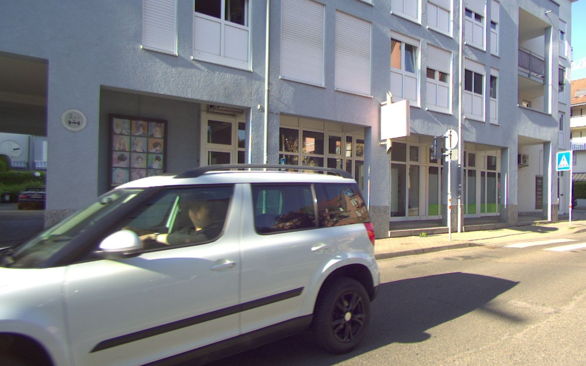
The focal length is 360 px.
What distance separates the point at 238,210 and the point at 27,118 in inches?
569

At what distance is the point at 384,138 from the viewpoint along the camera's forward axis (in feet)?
35.1

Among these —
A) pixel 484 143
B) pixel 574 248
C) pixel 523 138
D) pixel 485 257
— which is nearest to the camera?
pixel 485 257

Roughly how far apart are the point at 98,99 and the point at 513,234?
13.8m

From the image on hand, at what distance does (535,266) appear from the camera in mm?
6997

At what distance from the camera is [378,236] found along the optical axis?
3601 mm

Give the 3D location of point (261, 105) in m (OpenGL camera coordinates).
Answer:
(-0.79, 1.85, -8.97)

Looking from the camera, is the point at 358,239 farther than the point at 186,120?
No

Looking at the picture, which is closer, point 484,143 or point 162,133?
point 162,133

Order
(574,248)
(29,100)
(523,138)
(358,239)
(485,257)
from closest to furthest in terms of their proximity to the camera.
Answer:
(358,239)
(485,257)
(574,248)
(29,100)
(523,138)

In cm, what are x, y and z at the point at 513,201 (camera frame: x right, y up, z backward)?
(981, -80, -1523)

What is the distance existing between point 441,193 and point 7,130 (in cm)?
1809

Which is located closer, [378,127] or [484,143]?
[378,127]

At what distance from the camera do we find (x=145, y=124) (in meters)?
9.12

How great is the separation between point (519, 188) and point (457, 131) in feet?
28.9

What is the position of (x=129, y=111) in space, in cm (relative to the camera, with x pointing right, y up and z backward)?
(-402, 169, -905)

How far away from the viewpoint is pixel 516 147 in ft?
61.5

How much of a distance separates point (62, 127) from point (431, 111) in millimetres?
10781

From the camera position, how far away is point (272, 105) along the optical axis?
916cm

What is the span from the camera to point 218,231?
13.5 feet

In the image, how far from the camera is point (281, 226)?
2997 millimetres

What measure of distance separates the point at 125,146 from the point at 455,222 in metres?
11.2

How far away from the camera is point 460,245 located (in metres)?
10.2
